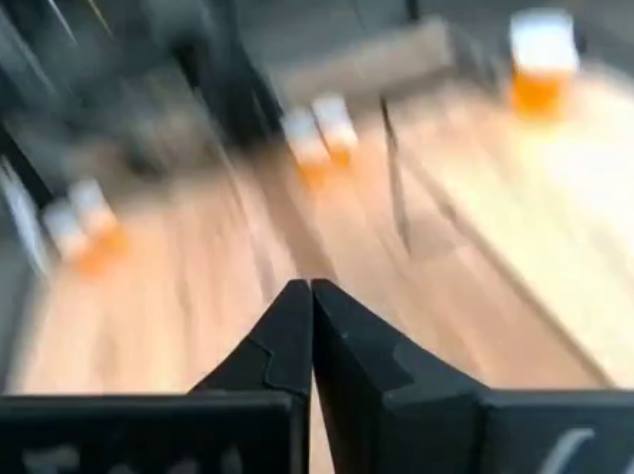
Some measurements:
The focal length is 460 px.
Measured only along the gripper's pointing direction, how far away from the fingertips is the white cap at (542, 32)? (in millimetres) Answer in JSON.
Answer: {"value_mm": 301}
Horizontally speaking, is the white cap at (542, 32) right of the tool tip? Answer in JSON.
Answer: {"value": true}
